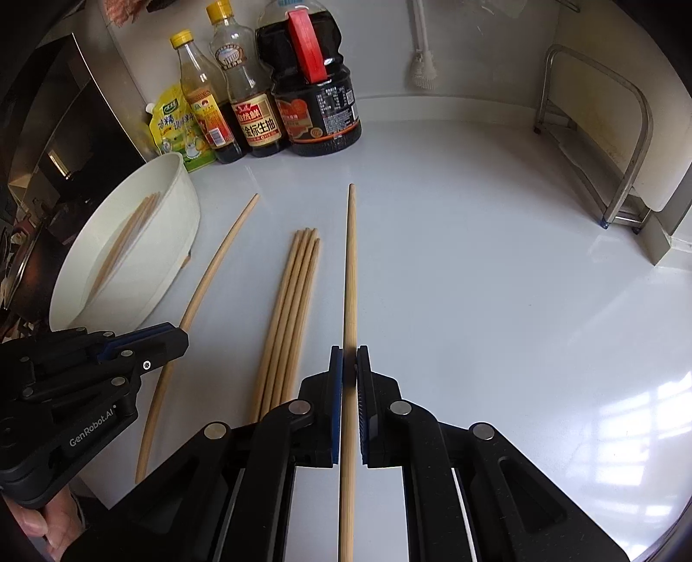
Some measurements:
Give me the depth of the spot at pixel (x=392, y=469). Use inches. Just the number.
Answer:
5.4
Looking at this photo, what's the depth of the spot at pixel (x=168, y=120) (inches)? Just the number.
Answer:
12.7
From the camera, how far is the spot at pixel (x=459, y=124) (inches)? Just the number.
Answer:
12.3
